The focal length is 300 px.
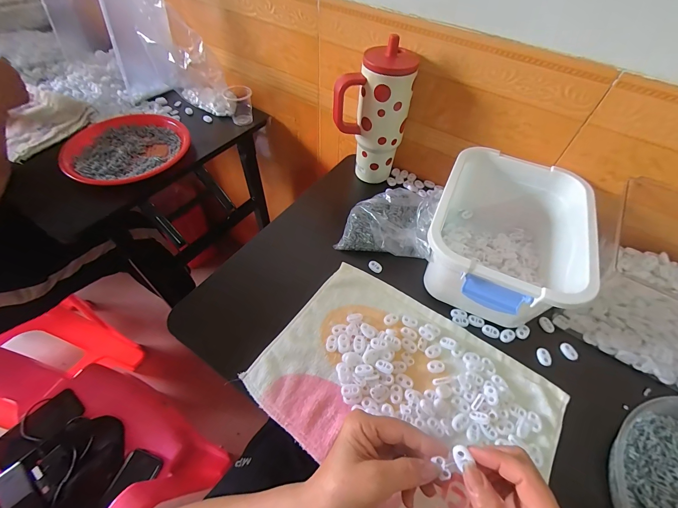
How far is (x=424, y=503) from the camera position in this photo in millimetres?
310

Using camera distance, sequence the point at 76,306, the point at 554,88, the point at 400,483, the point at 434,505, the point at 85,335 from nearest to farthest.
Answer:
the point at 400,483 → the point at 434,505 → the point at 554,88 → the point at 85,335 → the point at 76,306

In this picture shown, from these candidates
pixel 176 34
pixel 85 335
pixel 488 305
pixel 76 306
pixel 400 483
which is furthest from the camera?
pixel 76 306

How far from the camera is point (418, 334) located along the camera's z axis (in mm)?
411

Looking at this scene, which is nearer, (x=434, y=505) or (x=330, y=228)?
(x=434, y=505)

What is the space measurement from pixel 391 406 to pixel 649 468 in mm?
285

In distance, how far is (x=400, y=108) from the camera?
19.26 inches

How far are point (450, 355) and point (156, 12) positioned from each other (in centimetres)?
89.3

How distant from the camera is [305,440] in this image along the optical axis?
337mm

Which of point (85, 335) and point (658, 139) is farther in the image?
point (85, 335)

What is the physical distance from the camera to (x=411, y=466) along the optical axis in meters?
0.258

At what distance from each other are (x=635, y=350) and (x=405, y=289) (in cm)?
30.6

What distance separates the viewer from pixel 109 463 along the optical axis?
69.8cm

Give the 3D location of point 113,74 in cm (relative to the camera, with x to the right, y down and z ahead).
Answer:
(-61.1, -48.8, 82.6)

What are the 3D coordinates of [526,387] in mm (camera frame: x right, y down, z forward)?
(232, 165, 377)

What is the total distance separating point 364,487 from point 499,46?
541 millimetres

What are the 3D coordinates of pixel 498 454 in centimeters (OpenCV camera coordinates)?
(12.8, 16.2, 24.5)

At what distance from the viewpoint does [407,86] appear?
47.0 centimetres

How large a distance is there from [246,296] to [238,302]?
0.016m

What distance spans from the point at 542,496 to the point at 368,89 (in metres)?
0.511

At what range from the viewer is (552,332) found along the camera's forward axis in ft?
1.410

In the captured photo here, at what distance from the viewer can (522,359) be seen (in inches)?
15.93

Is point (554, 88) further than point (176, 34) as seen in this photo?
No
